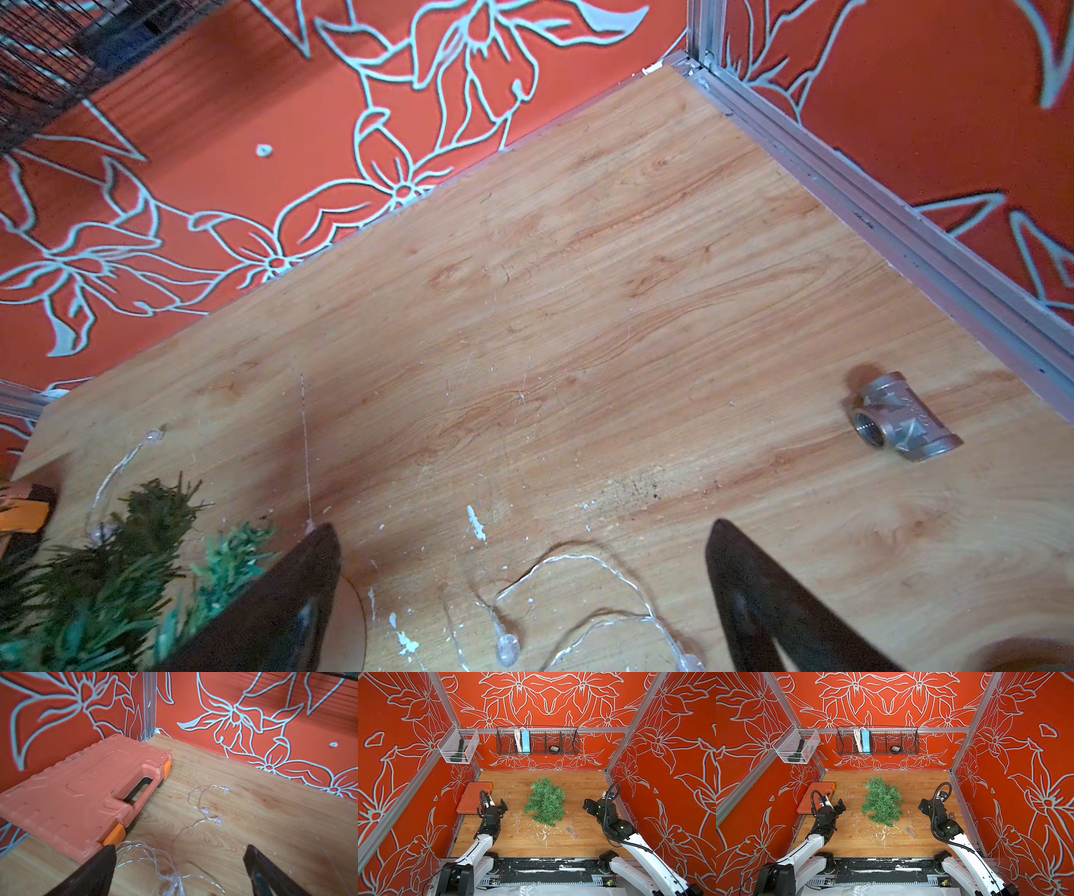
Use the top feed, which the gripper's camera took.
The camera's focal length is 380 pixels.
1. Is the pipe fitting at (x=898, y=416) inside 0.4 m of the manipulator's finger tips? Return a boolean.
True
